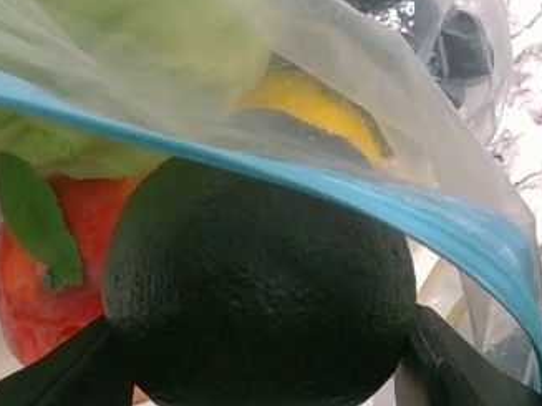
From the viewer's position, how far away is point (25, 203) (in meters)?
0.193

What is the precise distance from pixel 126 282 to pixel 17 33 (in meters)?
0.051

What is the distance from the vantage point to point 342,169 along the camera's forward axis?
116 mm

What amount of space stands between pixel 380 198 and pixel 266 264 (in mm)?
20

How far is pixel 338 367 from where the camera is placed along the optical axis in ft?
0.370

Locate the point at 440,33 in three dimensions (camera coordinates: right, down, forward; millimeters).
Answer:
(52, -52, 221)

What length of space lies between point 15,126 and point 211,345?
90 mm

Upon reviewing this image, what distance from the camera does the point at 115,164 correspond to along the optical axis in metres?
0.189

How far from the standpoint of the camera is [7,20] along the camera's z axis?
134 millimetres

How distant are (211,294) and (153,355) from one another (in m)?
0.017

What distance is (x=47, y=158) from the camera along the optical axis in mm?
182

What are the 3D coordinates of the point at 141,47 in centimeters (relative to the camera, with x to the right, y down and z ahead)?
(-2.8, -3.4, 15.9)

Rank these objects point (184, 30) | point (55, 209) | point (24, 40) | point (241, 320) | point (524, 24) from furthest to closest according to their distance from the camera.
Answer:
point (524, 24) > point (55, 209) > point (184, 30) > point (24, 40) > point (241, 320)

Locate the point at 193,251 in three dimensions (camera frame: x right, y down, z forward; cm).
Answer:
(-1.2, 0.7, 11.1)

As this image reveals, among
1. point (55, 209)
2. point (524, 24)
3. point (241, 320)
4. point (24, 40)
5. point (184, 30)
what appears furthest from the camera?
point (524, 24)

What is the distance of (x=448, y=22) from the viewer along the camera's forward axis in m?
0.224

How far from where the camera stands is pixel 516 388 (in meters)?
0.097

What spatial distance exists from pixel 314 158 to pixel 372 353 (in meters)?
0.033

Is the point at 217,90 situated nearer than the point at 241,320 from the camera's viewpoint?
No

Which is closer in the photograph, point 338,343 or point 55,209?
point 338,343

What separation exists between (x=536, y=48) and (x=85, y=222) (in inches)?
11.30

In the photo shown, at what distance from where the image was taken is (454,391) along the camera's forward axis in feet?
0.317

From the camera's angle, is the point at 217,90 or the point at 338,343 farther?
the point at 217,90
